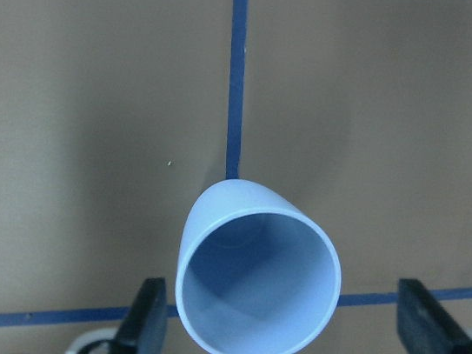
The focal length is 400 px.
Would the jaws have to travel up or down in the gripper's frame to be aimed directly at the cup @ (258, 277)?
You'd move down.
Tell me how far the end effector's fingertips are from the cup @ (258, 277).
About 10.7 centimeters from the cup @ (258, 277).
